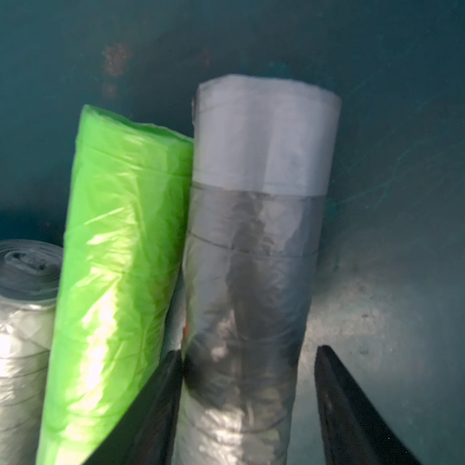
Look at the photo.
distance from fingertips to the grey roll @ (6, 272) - 10.6 cm
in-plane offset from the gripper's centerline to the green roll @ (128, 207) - 3.9 cm to the left / 5.5 cm up
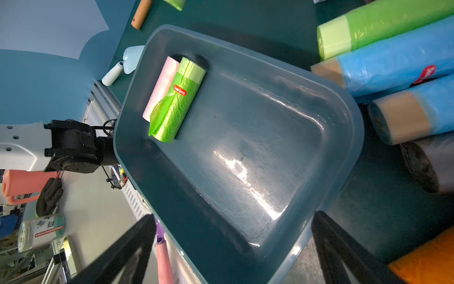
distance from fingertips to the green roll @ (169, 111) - 23.5 cm
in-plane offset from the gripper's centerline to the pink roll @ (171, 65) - 11.2 cm to the left / 6.4 cm up
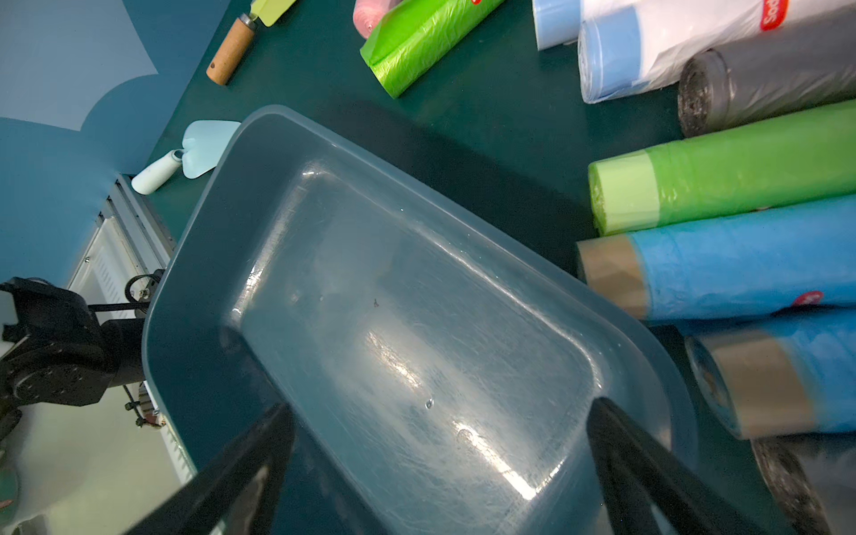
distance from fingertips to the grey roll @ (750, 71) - 21.5 cm
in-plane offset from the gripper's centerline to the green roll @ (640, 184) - 11.0 cm to the right / 4.7 cm up
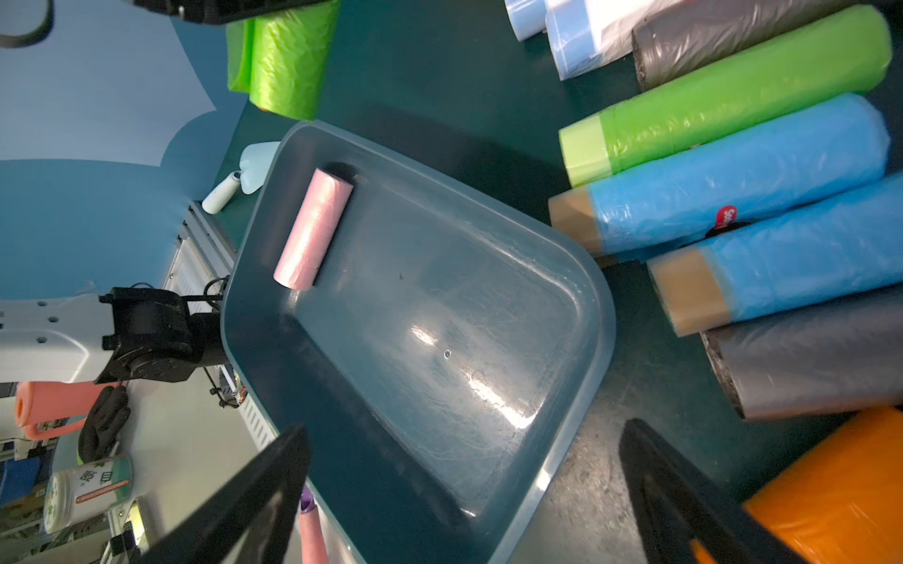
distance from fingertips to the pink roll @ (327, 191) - 30.6 cm
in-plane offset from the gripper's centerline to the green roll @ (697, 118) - 13.6 cm to the right / 7.9 cm up
